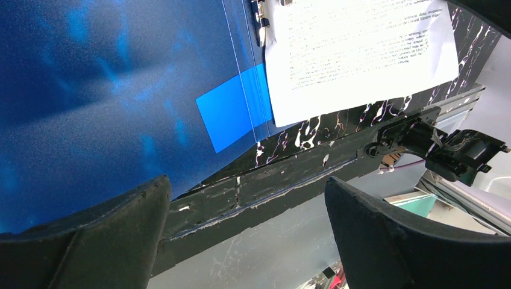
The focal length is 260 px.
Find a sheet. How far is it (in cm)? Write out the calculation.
Location: (361, 52)
Endpoints: (266, 63), (457, 63)
Size in pixels = 457 - 266 = 191 px
Actual size: about 20.9 cm
Depth = focal length * actual size / size in pixels = 260 * 20.9 / 191 = 28.5 cm
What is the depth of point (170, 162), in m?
0.268
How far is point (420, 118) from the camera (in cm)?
52.0
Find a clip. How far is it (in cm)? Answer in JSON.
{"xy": [261, 21], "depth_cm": 23.5}
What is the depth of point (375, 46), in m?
0.273
